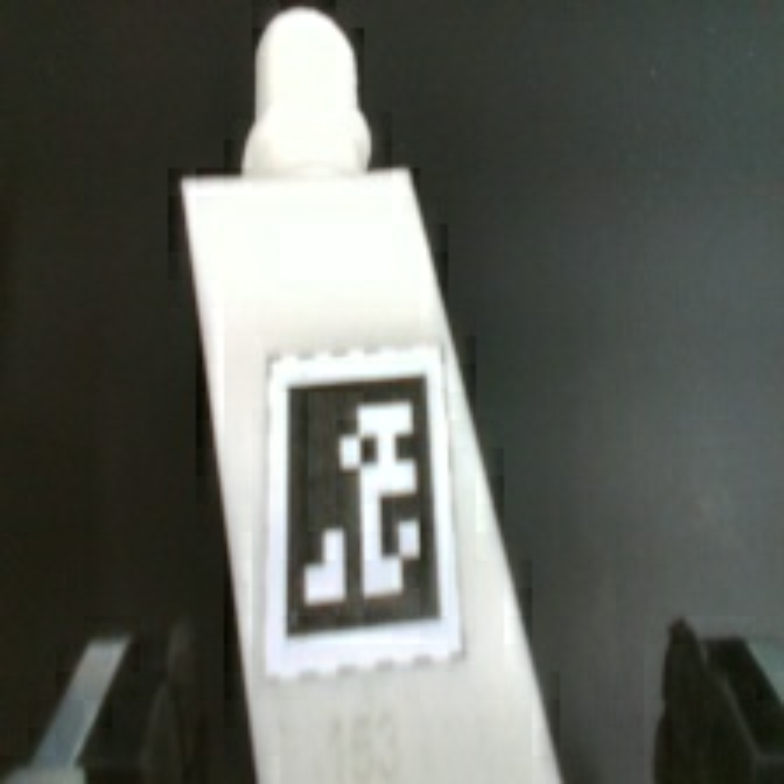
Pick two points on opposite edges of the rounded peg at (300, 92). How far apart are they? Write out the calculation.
Real size ≈ 1.9 cm
Edge pixels: (257, 92), (355, 92)
Apparent size = 355 − 257 = 98 px
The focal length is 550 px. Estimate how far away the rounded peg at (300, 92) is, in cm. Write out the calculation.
Depth = focal length × real size / apparent size = 550 × 1.9 / 98 = 10.7 cm
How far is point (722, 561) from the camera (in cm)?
11.4
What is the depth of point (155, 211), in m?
0.128
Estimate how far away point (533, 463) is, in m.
0.117
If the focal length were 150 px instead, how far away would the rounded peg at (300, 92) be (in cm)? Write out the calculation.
Depth = focal length × real size / apparent size = 150 × 1.9 / 98 = 2.9 cm
